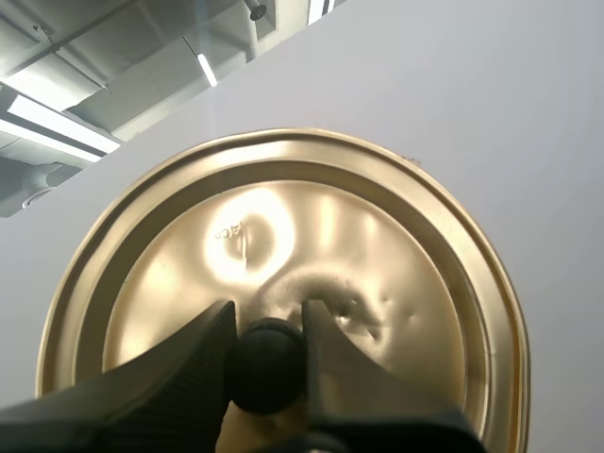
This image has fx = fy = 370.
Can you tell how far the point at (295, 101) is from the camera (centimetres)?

Roughly 26.4 centimetres from the viewpoint.

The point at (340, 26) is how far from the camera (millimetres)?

About 275 millimetres.

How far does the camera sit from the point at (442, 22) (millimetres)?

It's 274 millimetres away.

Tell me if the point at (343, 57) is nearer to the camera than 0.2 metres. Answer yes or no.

no

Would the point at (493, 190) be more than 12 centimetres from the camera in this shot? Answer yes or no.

yes

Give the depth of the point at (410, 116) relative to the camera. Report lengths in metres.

About 0.257 metres from the camera.

